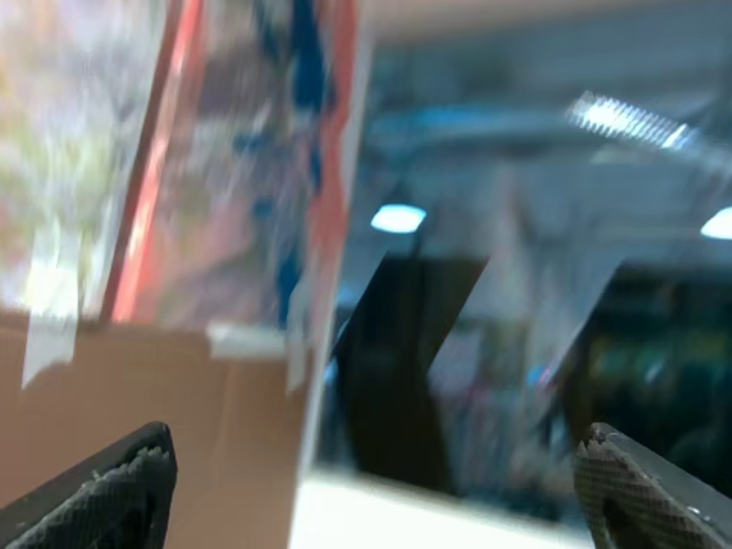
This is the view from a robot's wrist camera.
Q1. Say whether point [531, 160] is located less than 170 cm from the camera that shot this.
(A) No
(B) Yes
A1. (B) Yes

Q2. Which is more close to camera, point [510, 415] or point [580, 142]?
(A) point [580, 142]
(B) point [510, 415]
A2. (B) point [510, 415]

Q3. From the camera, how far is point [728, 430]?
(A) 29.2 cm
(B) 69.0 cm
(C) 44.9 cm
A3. (B) 69.0 cm

